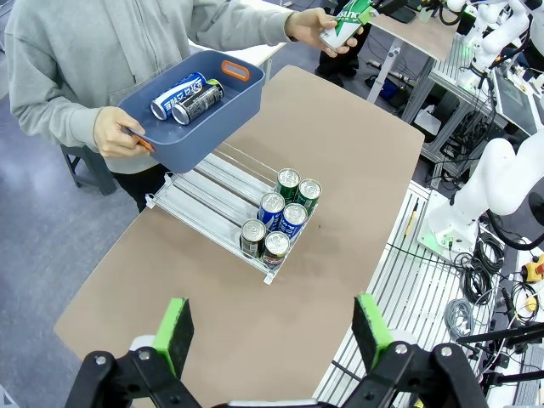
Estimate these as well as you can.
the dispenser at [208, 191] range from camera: 0.798 meters
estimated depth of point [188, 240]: 0.732 meters
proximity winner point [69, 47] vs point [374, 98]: point [69, 47]
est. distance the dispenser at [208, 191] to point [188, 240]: 0.146 meters
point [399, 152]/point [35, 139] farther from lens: point [35, 139]
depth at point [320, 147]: 0.923 meters
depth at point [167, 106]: 0.595 meters
